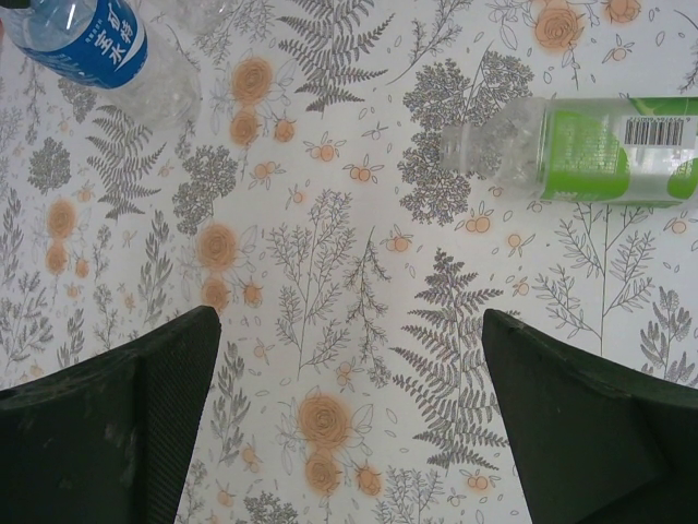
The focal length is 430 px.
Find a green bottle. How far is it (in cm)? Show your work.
Pixel: (626, 152)
Opposite edges: (569, 99), (569, 200)
Apparent span = 200 - 99 = 101 px
Real span: about 5.6 cm
Depth = focal length * real span / apparent span = 430 * 5.6 / 101 = 23.8 cm
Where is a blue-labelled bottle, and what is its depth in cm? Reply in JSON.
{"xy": [95, 43], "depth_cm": 24.5}
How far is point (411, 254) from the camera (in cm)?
32.0
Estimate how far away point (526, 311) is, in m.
0.29
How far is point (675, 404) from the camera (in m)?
0.07
